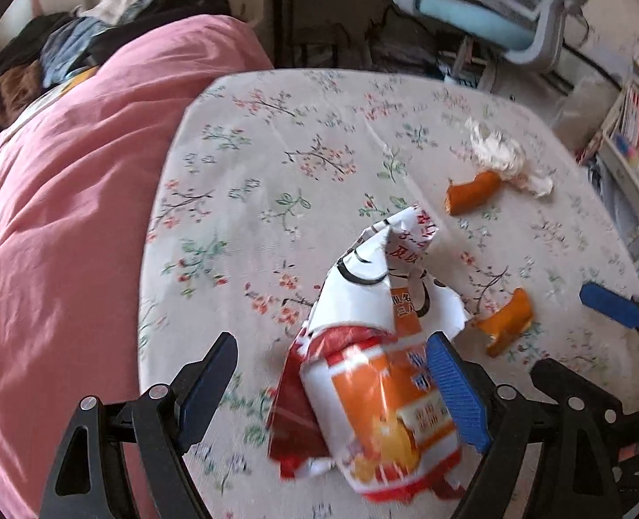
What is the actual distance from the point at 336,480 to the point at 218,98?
316mm

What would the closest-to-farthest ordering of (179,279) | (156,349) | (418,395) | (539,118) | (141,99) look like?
(418,395) < (156,349) < (179,279) < (141,99) < (539,118)

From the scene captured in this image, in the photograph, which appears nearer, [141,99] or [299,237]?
[299,237]

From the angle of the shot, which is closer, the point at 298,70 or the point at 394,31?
the point at 298,70

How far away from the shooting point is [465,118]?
253 millimetres

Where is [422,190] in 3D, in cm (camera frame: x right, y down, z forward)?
(7.6, -5.1, 18.9)

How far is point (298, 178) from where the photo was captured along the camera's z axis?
0.605 feet

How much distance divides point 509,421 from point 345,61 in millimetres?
1260

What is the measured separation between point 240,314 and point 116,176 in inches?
6.22

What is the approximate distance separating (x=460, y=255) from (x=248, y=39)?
0.466 meters

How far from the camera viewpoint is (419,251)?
0.425ft

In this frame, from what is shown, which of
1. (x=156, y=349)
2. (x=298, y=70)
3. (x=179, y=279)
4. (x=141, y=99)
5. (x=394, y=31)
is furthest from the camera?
(x=394, y=31)

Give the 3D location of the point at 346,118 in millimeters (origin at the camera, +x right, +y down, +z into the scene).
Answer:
(23, -128, 225)

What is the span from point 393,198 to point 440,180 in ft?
0.165

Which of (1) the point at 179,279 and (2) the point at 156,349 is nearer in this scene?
(2) the point at 156,349

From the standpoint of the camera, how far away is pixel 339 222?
0.555ft

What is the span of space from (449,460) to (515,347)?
0.091 meters

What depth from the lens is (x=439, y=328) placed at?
0.130 metres

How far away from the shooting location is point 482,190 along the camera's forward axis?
17.8 centimetres

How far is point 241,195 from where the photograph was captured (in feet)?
0.568

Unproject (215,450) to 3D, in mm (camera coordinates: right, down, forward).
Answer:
(-50, 89, 100)

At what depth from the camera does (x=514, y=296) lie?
0.133 m

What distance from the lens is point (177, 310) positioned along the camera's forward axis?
13.3cm
